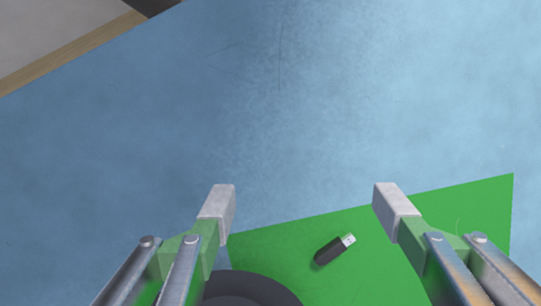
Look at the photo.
1. How far does the camera sit from point x=307, y=304 (cm)? Number only.
30.0
2. What is the distance between the camera and point x=261, y=298 (cm)? Number only.
28.4
3. Quick one: depth of the plug at x=333, y=249 (cm)? Number only.
27.3
4. Measure how far point x=429, y=155 and the plug at x=333, y=249 are from each other. Answer in cm. Number only.
13.1
5. i need the depth for point x=302, y=23
Answer in cm. Number only.
23.8
6. what depth is point x=429, y=155 at
Answer in cm. Number only.
27.3
